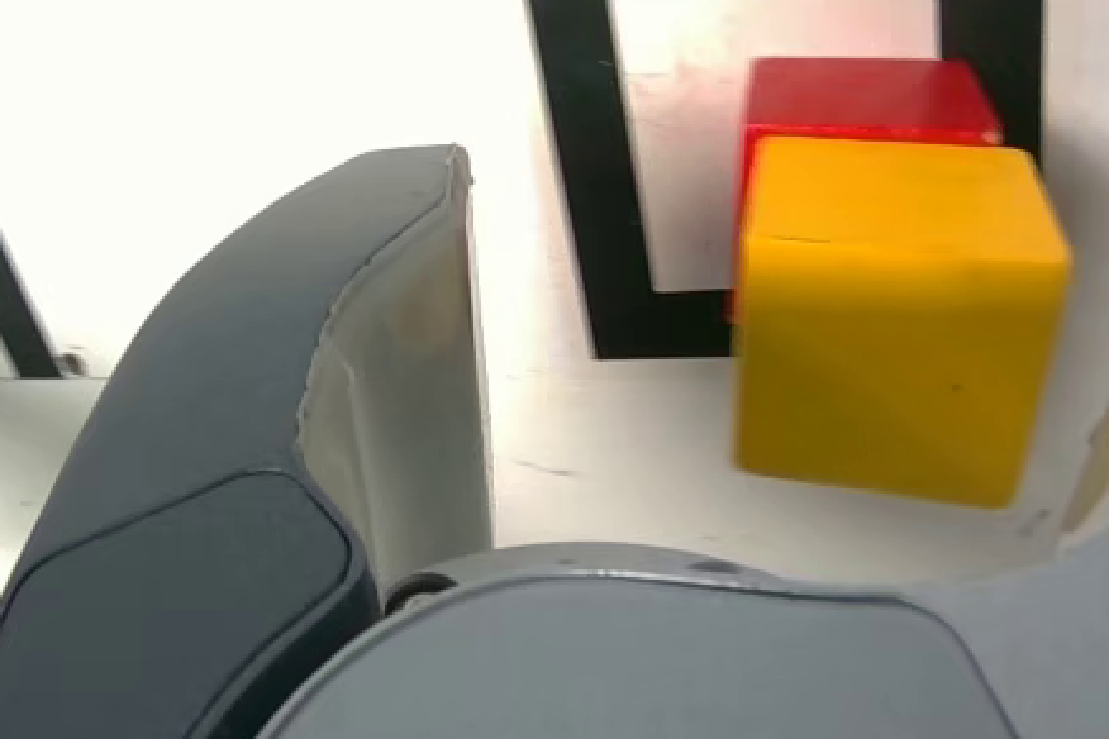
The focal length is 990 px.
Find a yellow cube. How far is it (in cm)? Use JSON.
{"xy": [897, 307], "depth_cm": 13.1}
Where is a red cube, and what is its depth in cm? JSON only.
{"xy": [867, 102], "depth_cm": 17.2}
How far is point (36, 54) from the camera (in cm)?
25.5
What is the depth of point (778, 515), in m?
0.248
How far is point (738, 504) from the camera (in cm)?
25.0
